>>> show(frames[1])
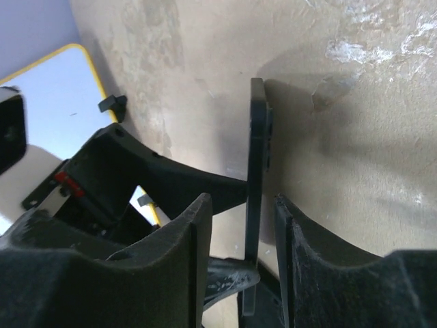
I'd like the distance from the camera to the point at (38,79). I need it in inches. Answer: 18.9 in
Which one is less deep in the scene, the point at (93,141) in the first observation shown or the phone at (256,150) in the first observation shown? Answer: the phone at (256,150) in the first observation shown
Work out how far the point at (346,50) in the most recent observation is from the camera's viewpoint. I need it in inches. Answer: 5.3 in
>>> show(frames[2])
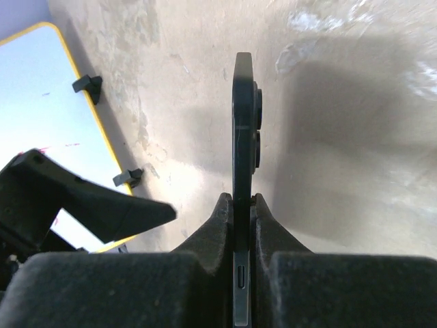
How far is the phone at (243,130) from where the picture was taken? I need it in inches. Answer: 4.2 in
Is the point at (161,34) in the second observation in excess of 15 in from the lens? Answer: no
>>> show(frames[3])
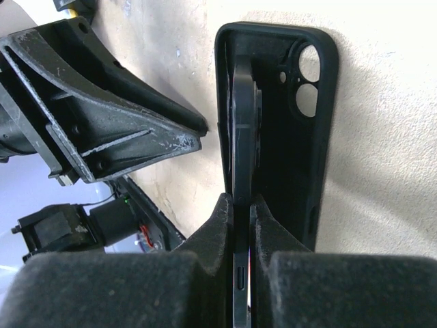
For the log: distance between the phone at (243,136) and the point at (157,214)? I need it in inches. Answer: 13.6 in
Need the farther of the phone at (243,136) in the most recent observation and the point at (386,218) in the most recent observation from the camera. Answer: the point at (386,218) in the most recent observation
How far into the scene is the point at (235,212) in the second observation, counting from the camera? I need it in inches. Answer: 4.4 in
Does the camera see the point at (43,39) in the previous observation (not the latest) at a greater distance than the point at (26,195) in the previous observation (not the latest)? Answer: yes
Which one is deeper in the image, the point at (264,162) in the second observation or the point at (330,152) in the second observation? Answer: the point at (264,162) in the second observation
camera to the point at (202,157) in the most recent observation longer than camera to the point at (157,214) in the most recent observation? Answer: no
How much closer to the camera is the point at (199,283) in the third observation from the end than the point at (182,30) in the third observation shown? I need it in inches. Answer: 4.4 in
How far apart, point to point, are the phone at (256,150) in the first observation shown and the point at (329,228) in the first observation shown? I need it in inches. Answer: 3.0 in
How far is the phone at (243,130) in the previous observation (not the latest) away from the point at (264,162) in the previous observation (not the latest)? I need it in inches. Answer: 4.5 in
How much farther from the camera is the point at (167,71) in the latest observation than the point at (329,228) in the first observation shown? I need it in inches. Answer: 3.0 in
